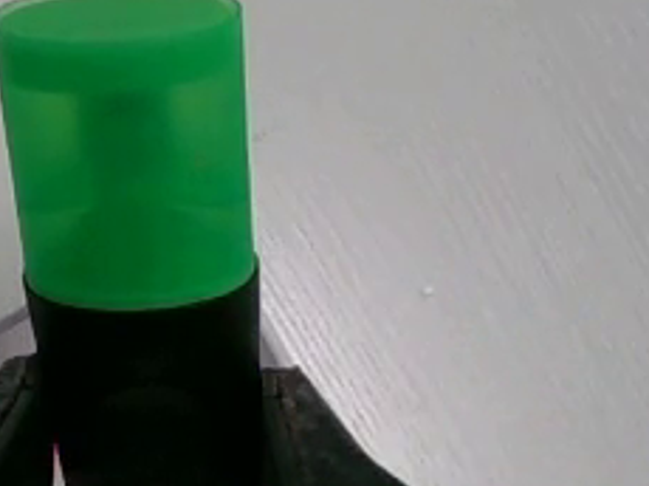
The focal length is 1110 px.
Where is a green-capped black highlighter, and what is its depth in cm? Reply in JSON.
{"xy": [119, 80], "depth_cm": 10.9}
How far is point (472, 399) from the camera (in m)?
0.337
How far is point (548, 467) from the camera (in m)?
0.336
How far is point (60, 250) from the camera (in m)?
0.121
